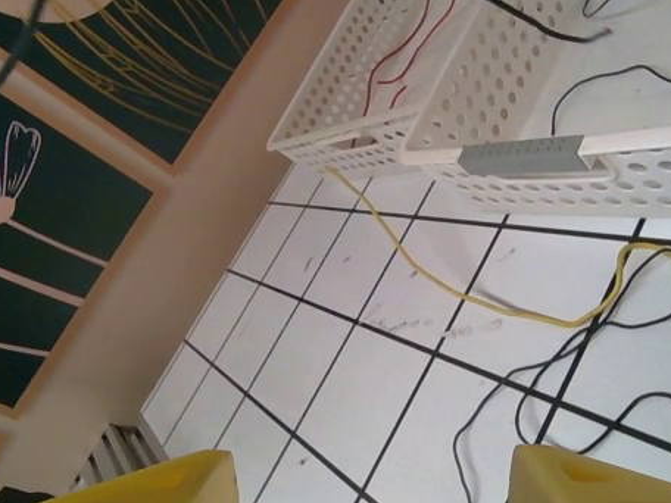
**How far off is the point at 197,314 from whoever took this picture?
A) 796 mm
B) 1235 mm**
A

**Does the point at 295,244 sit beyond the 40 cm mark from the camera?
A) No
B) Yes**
B

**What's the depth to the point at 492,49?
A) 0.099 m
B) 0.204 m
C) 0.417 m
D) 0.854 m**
C

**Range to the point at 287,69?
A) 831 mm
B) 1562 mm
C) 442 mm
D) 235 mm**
A

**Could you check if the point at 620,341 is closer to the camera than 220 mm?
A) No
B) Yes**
A

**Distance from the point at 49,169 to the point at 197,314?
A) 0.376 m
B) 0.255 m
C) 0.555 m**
B

